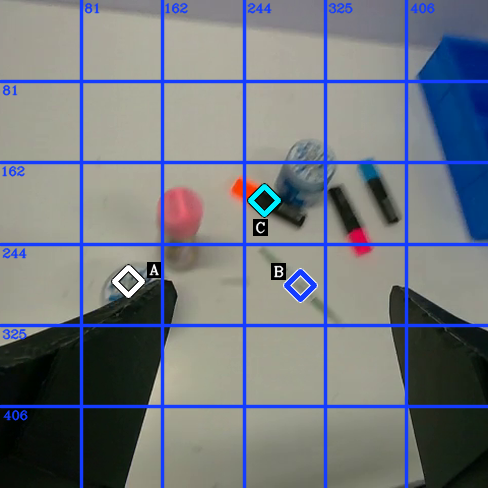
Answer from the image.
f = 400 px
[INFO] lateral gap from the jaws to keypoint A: Left 6 inches
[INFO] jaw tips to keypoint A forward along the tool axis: 5 inches
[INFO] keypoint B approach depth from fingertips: 8 inches
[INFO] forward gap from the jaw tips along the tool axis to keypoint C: 12 inches
